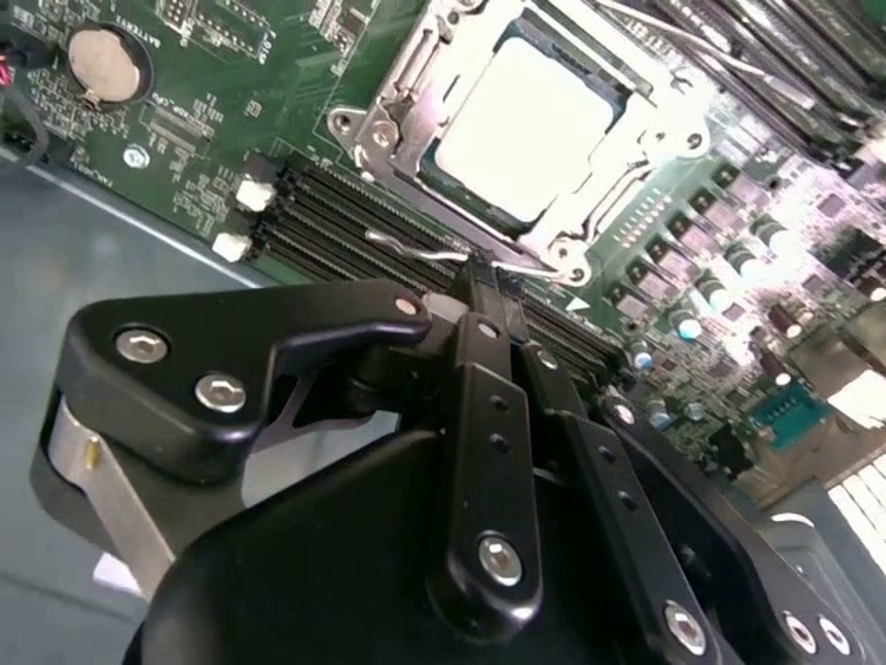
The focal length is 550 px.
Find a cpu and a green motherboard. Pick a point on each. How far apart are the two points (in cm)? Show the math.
Cpu: pixel (533, 117), depth: about 16.0 cm
Green motherboard: pixel (209, 125), depth: about 17.2 cm
Difference across the image: about 10.0 cm
Depth difference = 17.2 - 16.0 = 1.2 cm
Distance = sqrt(difference across the image^2 + depth difference^2) = sqrt(10.0^2 + 1.2^2) = 10.1 cm
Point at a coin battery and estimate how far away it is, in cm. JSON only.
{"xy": [104, 63], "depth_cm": 15.8}
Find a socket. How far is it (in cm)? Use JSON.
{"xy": [403, 132], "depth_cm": 16.5}
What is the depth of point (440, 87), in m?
0.158
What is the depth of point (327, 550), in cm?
6.2
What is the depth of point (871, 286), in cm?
18.4
